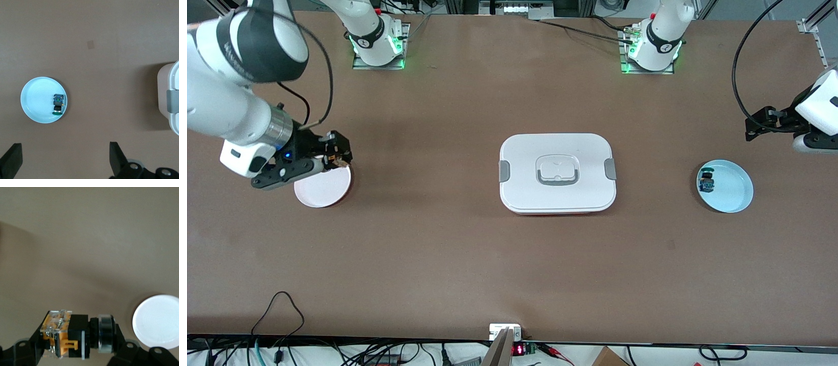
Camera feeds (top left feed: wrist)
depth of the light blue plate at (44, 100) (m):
0.588
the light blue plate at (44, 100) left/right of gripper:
left
